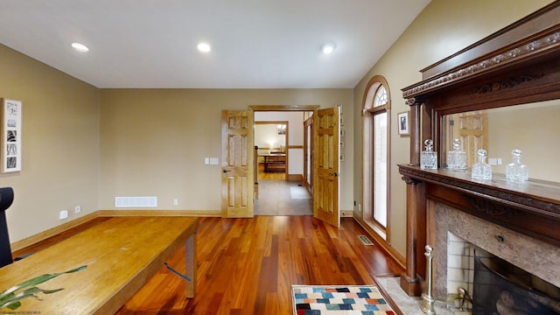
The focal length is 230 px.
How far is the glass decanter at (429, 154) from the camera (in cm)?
180.6
